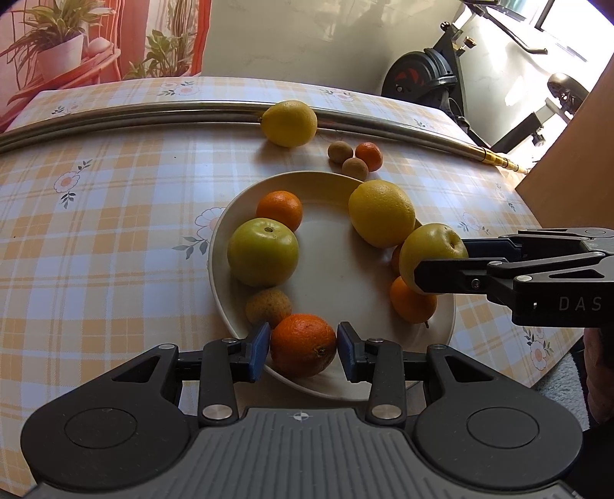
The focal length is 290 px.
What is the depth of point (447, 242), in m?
0.159
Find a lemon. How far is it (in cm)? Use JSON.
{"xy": [382, 213], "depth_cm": 22.0}
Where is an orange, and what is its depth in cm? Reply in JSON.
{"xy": [303, 344], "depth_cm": 13.5}
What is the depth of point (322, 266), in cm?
22.9
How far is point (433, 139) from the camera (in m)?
0.401
